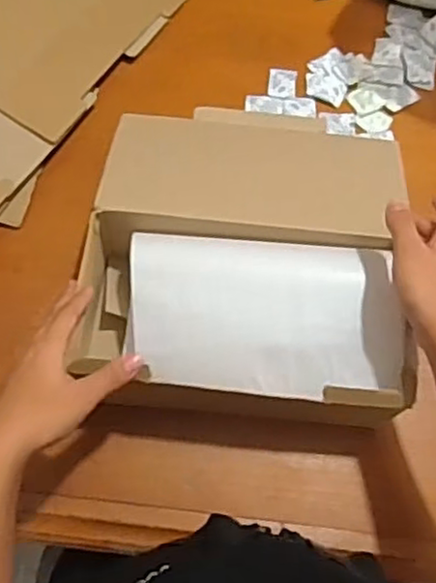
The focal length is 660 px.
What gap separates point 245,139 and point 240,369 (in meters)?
0.225

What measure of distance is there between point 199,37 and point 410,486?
1.682 feet

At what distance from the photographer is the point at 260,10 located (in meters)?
0.756

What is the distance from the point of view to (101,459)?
0.581m

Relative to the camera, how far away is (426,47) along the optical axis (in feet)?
2.416

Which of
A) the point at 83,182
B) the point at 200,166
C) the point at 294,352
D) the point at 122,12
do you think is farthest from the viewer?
the point at 122,12

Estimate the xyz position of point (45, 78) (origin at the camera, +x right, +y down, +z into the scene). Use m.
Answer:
(-0.179, -0.221, 0.685)

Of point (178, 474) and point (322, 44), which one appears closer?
point (178, 474)

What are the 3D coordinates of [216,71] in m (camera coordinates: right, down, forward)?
(-0.002, -0.241, 0.722)

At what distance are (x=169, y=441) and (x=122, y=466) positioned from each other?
4.6 centimetres

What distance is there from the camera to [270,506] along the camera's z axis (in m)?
0.572

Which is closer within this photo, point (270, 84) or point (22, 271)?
point (22, 271)

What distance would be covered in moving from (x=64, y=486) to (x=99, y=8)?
502mm

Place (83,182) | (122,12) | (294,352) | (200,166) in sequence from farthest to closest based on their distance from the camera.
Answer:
(122,12) > (83,182) > (200,166) > (294,352)

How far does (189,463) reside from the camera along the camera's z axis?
586 millimetres

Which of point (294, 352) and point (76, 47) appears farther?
point (76, 47)

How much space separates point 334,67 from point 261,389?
0.386m

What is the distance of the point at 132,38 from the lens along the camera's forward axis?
0.723m

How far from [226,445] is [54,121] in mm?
362

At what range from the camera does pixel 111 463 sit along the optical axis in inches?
22.91

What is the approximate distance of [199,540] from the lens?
45.9 centimetres

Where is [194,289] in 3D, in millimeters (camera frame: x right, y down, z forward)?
(-19, -2, 548)

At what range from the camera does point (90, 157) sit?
26.45 inches
